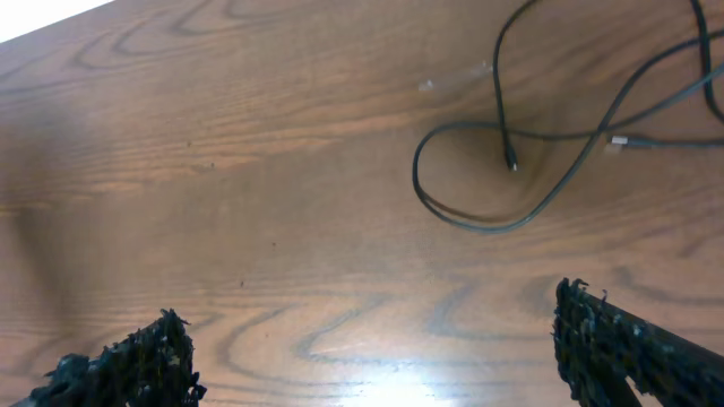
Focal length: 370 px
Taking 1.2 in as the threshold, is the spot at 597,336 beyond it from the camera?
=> Yes.
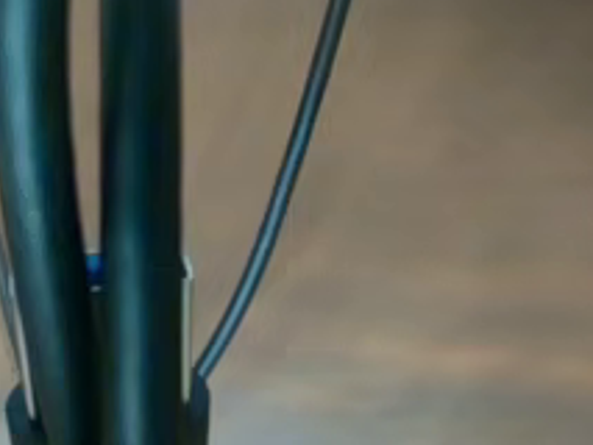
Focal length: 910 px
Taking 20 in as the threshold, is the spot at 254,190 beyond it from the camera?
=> No.
